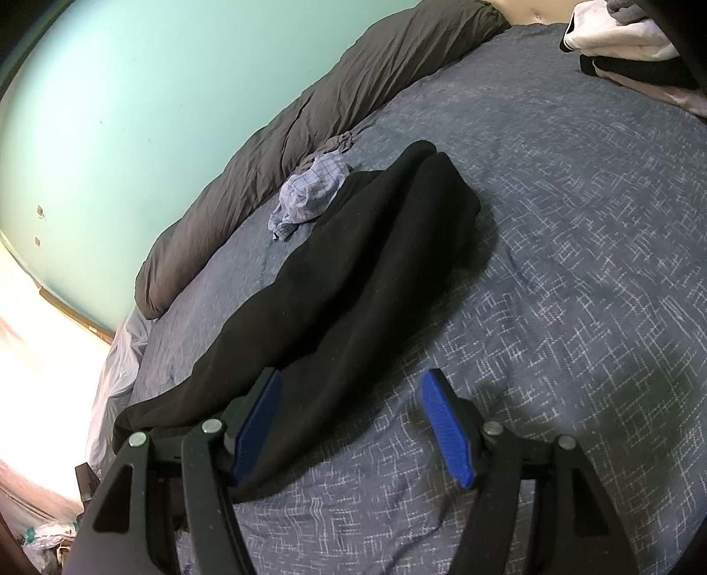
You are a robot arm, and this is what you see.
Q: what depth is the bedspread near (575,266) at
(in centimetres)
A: Somewhere near 13cm.
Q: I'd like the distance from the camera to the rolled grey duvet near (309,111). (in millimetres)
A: 649mm from the camera.
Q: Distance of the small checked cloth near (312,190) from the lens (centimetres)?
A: The camera is 40cm from the small checked cloth near (312,190).
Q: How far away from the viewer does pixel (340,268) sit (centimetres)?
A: Roughly 20cm.
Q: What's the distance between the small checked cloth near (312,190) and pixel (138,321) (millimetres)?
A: Around 1343mm, point to point.
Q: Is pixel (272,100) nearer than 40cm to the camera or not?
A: No.
